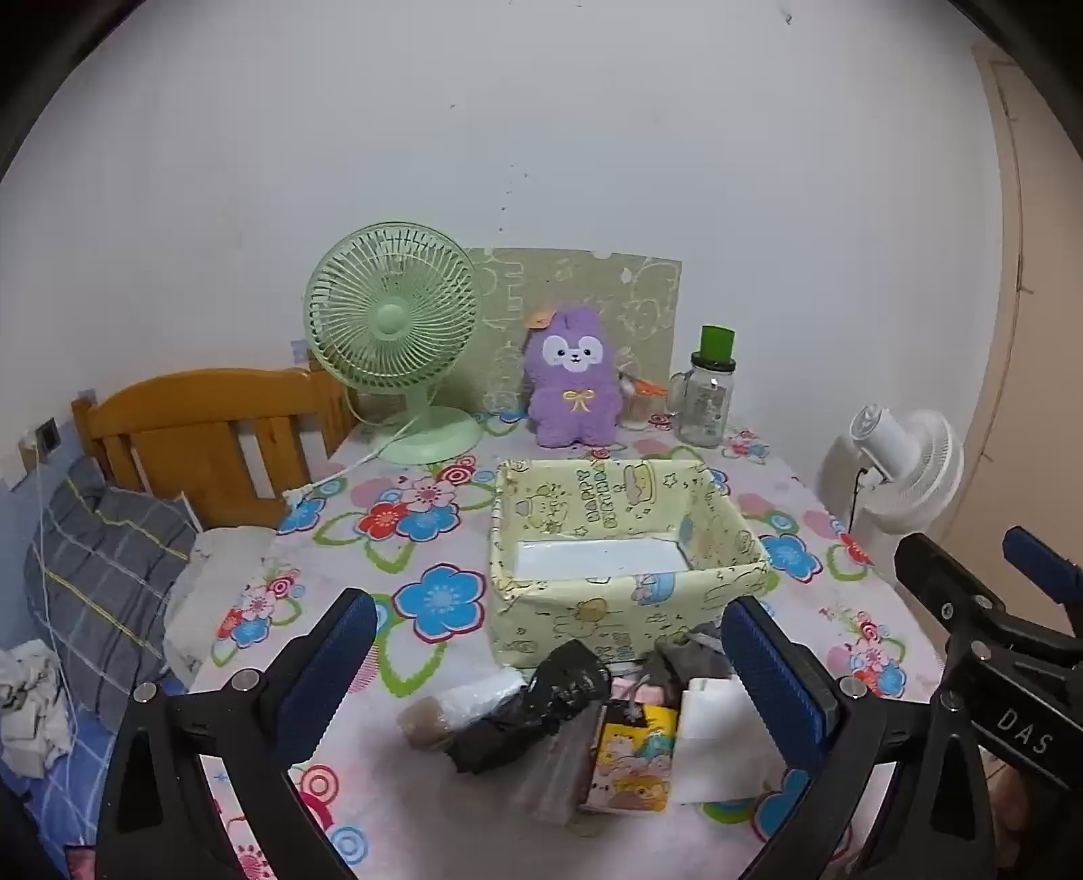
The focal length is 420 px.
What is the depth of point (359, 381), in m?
0.472
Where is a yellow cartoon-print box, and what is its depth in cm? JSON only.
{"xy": [573, 499], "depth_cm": 38.4}
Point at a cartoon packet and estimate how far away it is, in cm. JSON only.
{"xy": [633, 753], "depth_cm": 20.5}
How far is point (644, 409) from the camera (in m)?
0.664
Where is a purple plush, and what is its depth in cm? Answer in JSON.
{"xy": [577, 401], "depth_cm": 58.7}
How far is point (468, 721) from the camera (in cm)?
24.4
